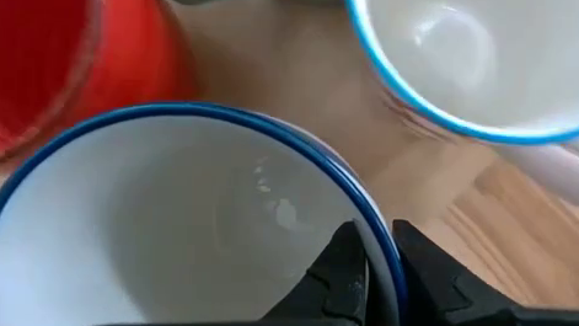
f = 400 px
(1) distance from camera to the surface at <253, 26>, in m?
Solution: It's about 0.243m away.
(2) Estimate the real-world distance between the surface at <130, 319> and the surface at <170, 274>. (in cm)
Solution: They're about 1.7cm apart.
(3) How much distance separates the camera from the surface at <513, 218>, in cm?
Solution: Estimated at 22.9cm.
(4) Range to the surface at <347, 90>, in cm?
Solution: Depth: 21.3cm.
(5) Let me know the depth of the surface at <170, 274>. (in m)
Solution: I'd estimate 0.137m.
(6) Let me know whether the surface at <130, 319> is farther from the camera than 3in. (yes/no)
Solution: Yes
